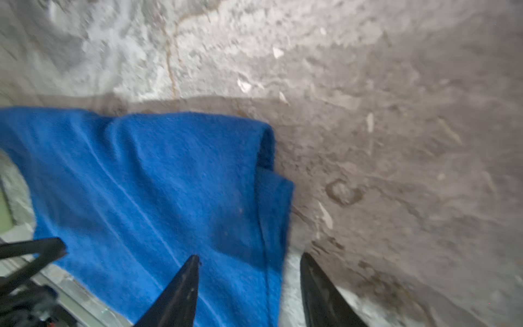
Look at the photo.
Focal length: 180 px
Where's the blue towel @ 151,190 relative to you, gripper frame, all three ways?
left by 2.3 in, up by 0.8 in and forward by 1.3 in
